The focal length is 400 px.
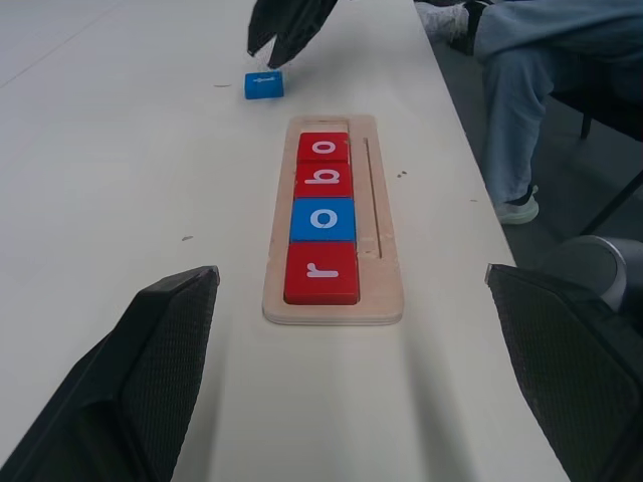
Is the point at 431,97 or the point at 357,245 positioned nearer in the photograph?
the point at 357,245

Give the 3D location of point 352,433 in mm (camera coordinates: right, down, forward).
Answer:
(11, 67, 138)

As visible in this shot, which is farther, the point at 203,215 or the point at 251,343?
the point at 203,215

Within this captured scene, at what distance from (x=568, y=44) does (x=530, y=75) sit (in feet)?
0.303

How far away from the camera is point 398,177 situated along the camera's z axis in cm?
24.1

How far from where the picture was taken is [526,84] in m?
0.947

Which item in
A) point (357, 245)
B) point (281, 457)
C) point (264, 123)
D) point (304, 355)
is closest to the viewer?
point (281, 457)

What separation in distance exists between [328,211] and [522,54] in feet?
3.115

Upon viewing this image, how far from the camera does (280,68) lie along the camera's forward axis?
1.163ft

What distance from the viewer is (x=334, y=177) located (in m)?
0.223

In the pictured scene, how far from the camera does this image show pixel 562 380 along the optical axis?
0.243ft

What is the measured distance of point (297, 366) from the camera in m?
0.156

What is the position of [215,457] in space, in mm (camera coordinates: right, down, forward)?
(-36, 73, 133)

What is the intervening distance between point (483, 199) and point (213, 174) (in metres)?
0.162

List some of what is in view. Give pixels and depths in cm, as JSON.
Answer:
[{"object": "separate blue tile", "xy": [262, 84], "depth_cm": 31.2}, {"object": "pale wooden tray", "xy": [386, 285], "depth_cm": 17.6}]

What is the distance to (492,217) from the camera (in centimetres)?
21.3

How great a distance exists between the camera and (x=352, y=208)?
0.204 m

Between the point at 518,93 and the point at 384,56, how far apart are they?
754 millimetres
